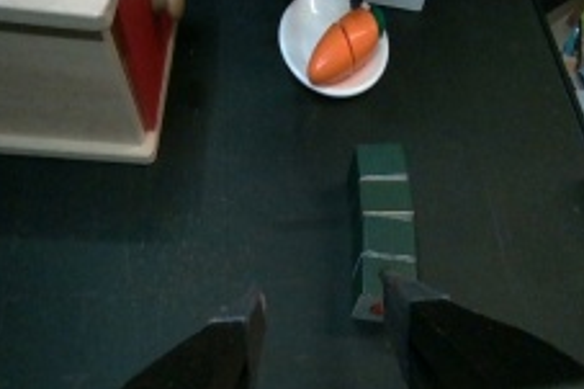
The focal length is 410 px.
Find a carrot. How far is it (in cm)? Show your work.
Pixel: (351, 39)
Opposite edges: (312, 79), (379, 12)
Span in the image = √((379 - 312)² + (79 - 12)²) = 95 px
Real span ≈ 7.9 cm
Depth = focal length × real span / span in the image = 410 × 7.9 / 95 = 34.1 cm
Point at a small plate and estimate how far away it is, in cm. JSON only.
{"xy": [312, 14], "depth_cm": 39.0}
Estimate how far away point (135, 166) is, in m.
0.322
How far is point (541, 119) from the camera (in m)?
0.384
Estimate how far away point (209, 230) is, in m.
0.311
